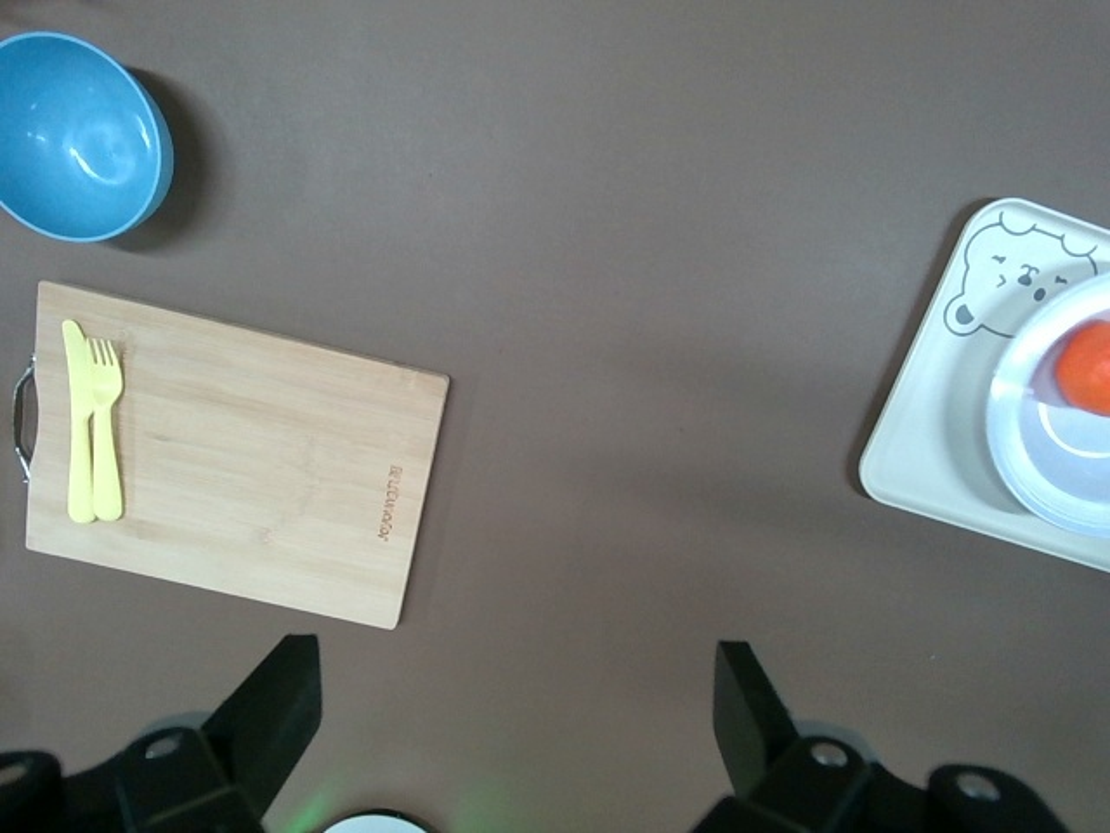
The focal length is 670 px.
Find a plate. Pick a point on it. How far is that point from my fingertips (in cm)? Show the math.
Where the fingertips would meet: at (518, 678), depth ≈ 16.4 cm
Plate: at (1050, 446), depth ≈ 58.1 cm
Ahead = object depth - fingertip depth = 58.1 - 16.4 = 41.7 cm
Right of the fingertips ≈ 43.7 cm
Down from the fingertips ≈ -4.2 cm
Total distance = sqrt(ahead^2 + right^2 + down^2) = sqrt(41.7^2 + 43.7^2 + (-4.2)^2) = 60.5 cm
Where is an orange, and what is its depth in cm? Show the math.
Position in the image: (1084, 360)
Edges: (1082, 328), (1082, 408)
Apparent span = 408 - 328 = 80 px
Actual span ≈ 6.4 cm
Depth = focal length * actual span / apparent span = 670 * 6.4 / 80 = 53.6 cm
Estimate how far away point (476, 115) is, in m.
0.510
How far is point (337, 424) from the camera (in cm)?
55.9
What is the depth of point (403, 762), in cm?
65.6
